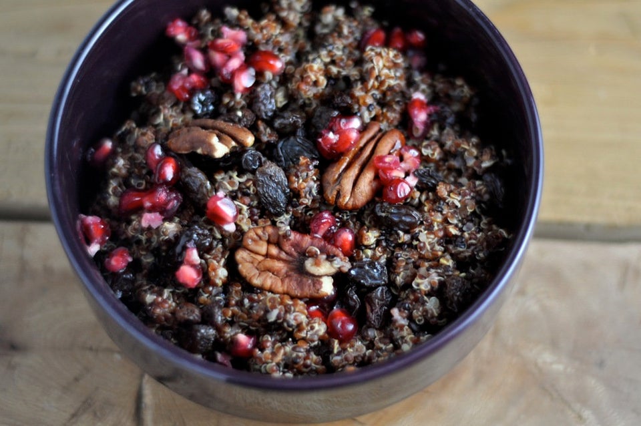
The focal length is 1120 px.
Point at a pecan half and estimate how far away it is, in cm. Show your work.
Location: (289, 262)
Endpoints: (236, 252), (346, 270)
Span in pixels = √((346 - 236)² + (270 - 252)²) = 111 px
Actual span ≈ 2.8 cm
Depth = focal length × actual span / span in pixels = 1120 × 2.8 / 111 = 28.3 cm
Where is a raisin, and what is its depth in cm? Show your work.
Location: (272, 187)
Endpoints: (266, 160), (278, 215)
Span in pixels = √((278 - 266)² + (215 - 160)²) = 56 px
Actual span ≈ 1.4 cm
Depth = focal length × actual span / span in pixels = 1120 × 1.4 / 56 = 28.0 cm
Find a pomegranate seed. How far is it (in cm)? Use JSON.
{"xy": [94, 232], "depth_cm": 28.2}
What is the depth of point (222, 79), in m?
0.299
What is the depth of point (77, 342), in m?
0.315
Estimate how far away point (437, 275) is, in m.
0.274
